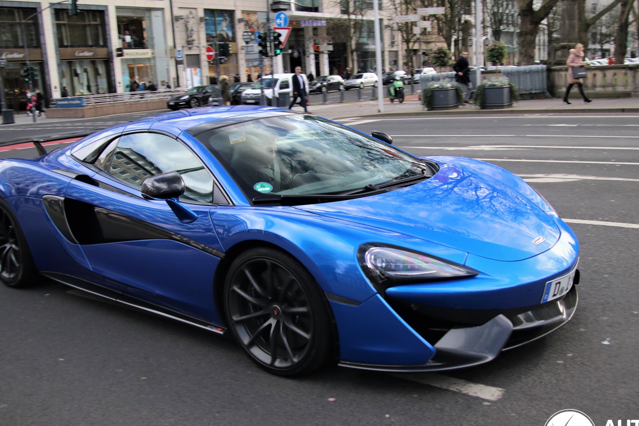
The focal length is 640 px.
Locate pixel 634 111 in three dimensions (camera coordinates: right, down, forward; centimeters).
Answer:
(849, -274, 1696)

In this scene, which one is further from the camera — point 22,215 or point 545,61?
point 545,61

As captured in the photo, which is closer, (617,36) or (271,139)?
(271,139)

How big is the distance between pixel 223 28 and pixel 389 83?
60.4ft

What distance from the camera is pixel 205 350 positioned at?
362 cm

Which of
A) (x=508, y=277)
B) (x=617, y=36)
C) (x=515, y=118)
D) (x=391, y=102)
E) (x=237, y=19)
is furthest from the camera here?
(x=237, y=19)

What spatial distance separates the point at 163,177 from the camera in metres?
3.41

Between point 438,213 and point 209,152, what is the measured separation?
1.35 metres

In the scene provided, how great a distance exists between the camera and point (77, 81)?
47590 mm

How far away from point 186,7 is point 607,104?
42595 millimetres

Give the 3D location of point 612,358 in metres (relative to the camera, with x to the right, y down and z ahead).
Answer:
(1.44, 0.71, 3.12)

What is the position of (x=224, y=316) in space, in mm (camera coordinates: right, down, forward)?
(-502, 546, 3428)

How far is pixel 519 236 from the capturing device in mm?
3144

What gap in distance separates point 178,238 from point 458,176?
173 cm

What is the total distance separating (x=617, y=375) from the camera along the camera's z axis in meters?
2.95

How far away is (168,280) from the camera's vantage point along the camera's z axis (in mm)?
3634

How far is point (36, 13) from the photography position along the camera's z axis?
41823mm

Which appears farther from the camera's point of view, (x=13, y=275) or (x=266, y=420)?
(x=13, y=275)

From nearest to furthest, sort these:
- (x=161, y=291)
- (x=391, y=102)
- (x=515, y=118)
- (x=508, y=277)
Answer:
(x=508, y=277) < (x=161, y=291) < (x=515, y=118) < (x=391, y=102)

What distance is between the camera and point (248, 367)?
336 cm

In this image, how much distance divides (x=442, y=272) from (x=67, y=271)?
9.10 ft

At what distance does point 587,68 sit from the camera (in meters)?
21.4

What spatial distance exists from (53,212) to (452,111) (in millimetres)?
18005
